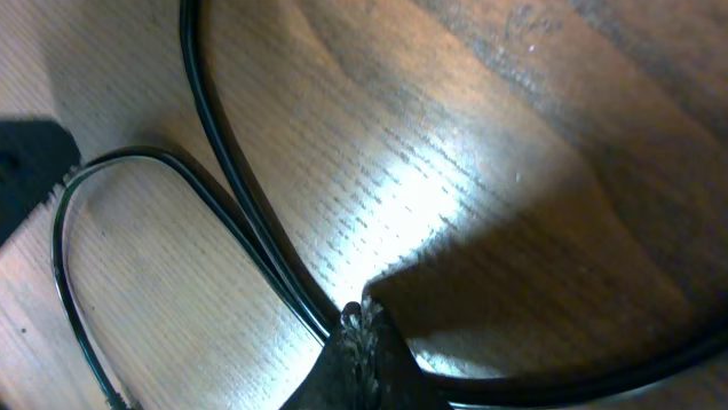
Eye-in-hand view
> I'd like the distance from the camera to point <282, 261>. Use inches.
Its depth is about 4.1 inches.
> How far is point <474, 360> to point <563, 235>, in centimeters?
3.6 centimeters or so.
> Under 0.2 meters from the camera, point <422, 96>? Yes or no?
Yes
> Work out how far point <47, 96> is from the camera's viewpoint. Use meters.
I'd say 0.137 meters.
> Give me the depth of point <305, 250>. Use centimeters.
10.0 centimeters, roughly.
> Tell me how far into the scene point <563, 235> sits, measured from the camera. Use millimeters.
Its depth is about 70 millimeters.
